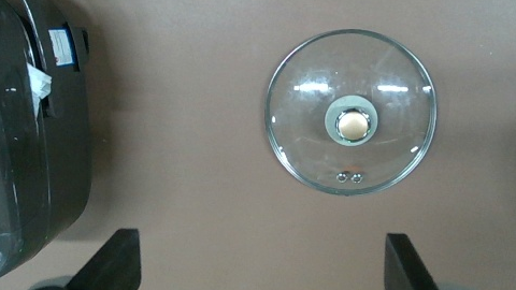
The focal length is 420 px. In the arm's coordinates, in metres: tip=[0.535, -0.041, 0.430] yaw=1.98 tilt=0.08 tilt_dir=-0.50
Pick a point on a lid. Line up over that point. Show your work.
Lid: pixel (350, 111)
Where the gripper would land: (302, 99)
Offset right in the picture ≈ 0.065 m
Offset up in the picture ≈ -0.009 m
Picture right, in the arm's axes = (cos(yaw), sin(yaw)) = (cos(1.98), sin(1.98)) = (-0.398, 0.917)
Picture up, in the arm's axes = (-sin(yaw), cos(yaw)) = (-0.917, -0.398)
Move = offset right × picture right + offset up × picture up = 0.065 × (-0.398, 0.917) + (-0.009) × (-0.917, -0.398) = (-0.018, 0.063) m
New position = tip + move = (0.535, -0.041) + (-0.018, 0.063) = (0.517, 0.022) m
Length of the move = √((-0.018)² + 0.063²) = 0.066 m
Lined up to begin with (within 0.02 m)? 0.066 ≥ 0.02, so no
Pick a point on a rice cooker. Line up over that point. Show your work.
Rice cooker: pixel (2, 147)
Where the gripper would land: (302, 99)
Offset right in the picture ≈ -0.307 m
Offset up in the picture ≈ -0.021 m
Picture right, in the arm's axes = (cos(yaw), sin(yaw)) = (cos(1.98), sin(1.98)) = (-0.398, 0.917)
Picture up, in the arm's axes = (-sin(yaw), cos(yaw)) = (-0.917, -0.398)
Move = offset right × picture right + offset up × picture up = -0.307 × (-0.398, 0.917) + (-0.021) × (-0.917, -0.398) = (0.141, -0.273) m
New position = tip + move = (0.535, -0.041) + (0.141, -0.273) = (0.676, -0.314) m
Length of the move = √(0.141² + (-0.273)²) = 0.307 m
Lined up to begin with (within 0.02 m)? 0.307 ≥ 0.02, so no
